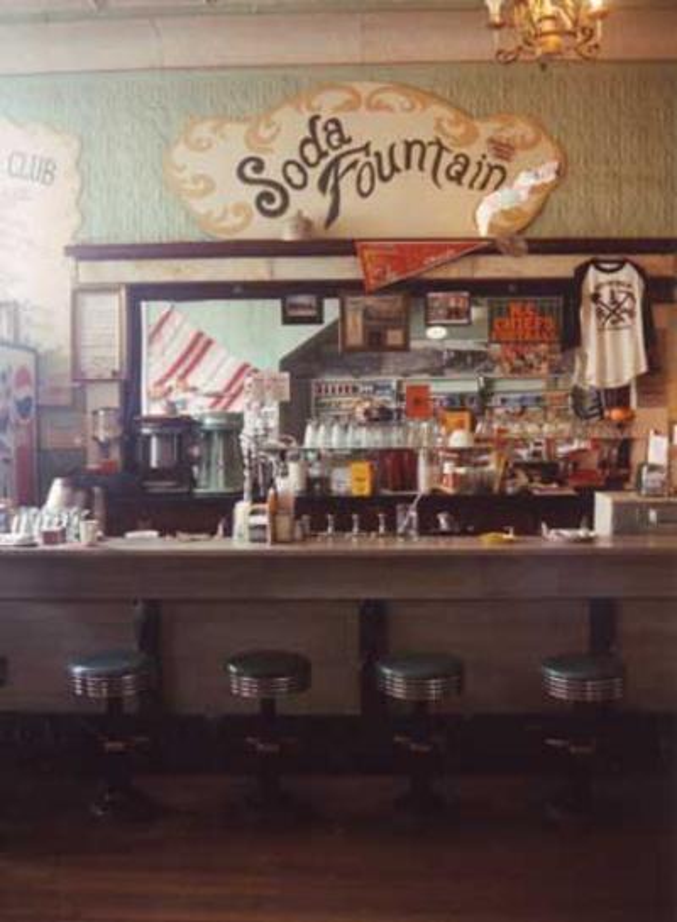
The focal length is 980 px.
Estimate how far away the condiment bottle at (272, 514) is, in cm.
469.1
